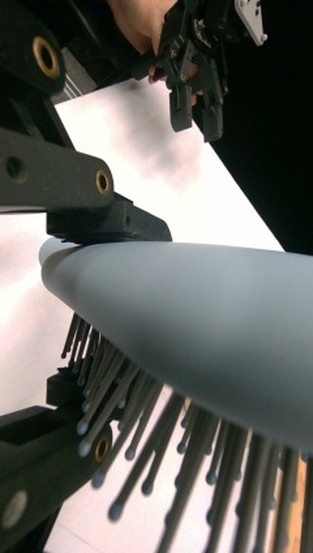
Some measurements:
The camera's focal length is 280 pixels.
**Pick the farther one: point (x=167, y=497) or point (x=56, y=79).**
point (x=167, y=497)

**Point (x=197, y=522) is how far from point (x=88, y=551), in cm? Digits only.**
11.2

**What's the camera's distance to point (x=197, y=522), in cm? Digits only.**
26.3

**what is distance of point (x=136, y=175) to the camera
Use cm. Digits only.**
35.4

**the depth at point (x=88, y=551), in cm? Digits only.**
20.2

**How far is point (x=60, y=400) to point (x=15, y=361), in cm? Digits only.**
15.4

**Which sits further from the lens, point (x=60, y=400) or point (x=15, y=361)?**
point (x=15, y=361)

